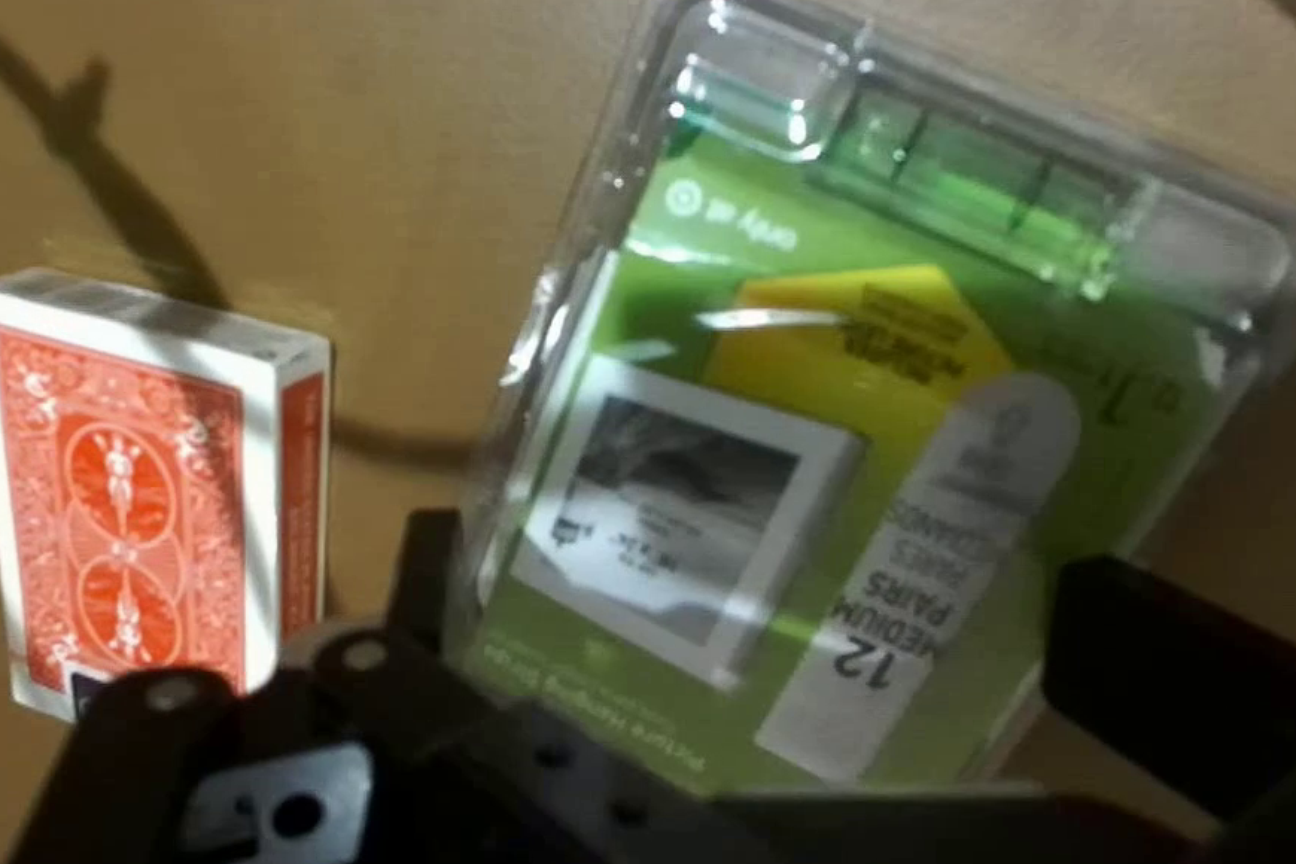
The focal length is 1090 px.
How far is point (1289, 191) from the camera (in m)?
0.145
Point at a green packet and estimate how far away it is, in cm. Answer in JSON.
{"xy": [916, 313], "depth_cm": 15.0}
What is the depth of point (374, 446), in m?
0.211
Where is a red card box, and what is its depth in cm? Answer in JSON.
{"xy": [155, 398], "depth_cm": 19.1}
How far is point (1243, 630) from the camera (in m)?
0.126
